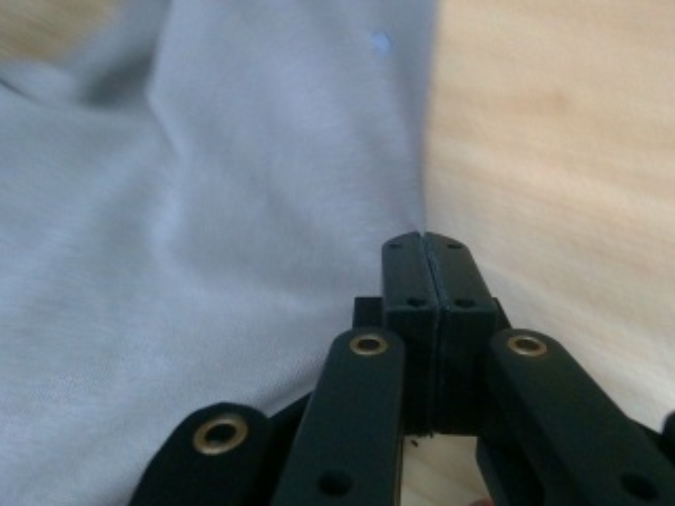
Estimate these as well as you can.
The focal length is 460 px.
- Point (460, 359) or point (292, 235): which one is nearer the camera?
[A] point (292, 235)
[B] point (460, 359)
- B
- How far is it from point (296, 292) over to point (401, 144)?
[A] 0.066 m
[B] 0.132 m
- A
- Looking from the camera, how much further away is point (401, 144) than point (296, 292)?
[A] 0.128 m
[B] 0.067 m
[C] 0.035 m
- C
- Which of point (355, 232) or point (190, 374) is the shorter distance from the camera?
[A] point (190, 374)
[B] point (355, 232)
- A
- depth of the garment seen at (190, 262)
[A] 0.755 m
[B] 0.420 m
[C] 0.233 m
[D] 0.130 m
- D
- I'd like the distance from the camera to point (572, 232).
[A] 0.125 m
[B] 0.075 m
- A
- How far is point (355, 232) away from the garment seen at (190, 262)?
[A] 0.046 m
[B] 0.085 m
[C] 0.025 m
[D] 0.013 m
- A
- how far point (190, 374) from point (460, 359)
[A] 0.304 m
[B] 0.138 m
[C] 0.668 m
[D] 0.063 m
- D
